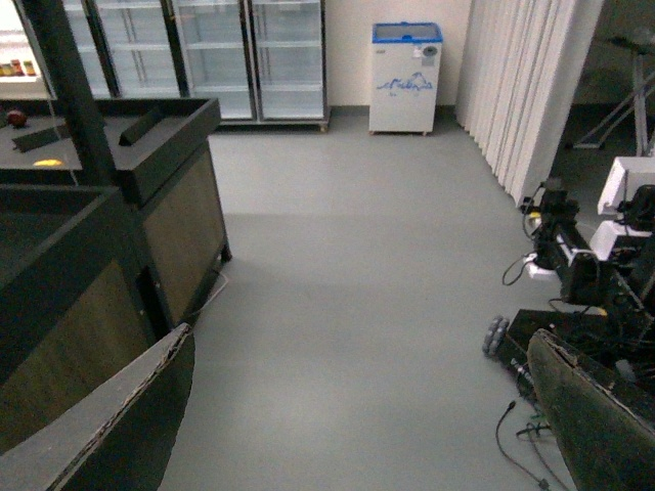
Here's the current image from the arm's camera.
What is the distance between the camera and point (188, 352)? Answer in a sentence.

Measured from the camera, point (188, 352) is 96 mm away.

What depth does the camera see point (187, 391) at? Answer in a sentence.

Point (187, 391) lies at roughly 96 mm from the camera.

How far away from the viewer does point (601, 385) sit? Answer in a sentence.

The distance between the camera and point (601, 385) comes out to 77 mm.

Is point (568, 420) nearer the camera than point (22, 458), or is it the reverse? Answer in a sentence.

In the comparison between point (568, 420) and point (22, 458), the closer to the camera is point (22, 458).

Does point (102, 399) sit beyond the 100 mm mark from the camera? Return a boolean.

false

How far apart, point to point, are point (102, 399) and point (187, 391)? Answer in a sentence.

distance from point (102, 399) to point (187, 391) is roughly 25 mm

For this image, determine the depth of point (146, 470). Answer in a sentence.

The camera depth at point (146, 470) is 79 mm.

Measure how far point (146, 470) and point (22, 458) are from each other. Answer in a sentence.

The estimated distance from point (22, 458) to point (146, 470) is 25 mm.

